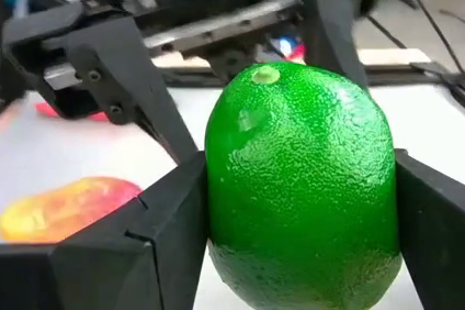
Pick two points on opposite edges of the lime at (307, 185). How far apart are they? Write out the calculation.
Actual span ~ 4.8 cm
Edges: (208, 190), (395, 182)
Span in the image = sqrt((395 - 208)**2 + (190 - 182)**2) = 187 px
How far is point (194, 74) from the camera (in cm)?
61.7
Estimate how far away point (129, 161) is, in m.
0.436
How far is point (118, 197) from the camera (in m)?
0.323
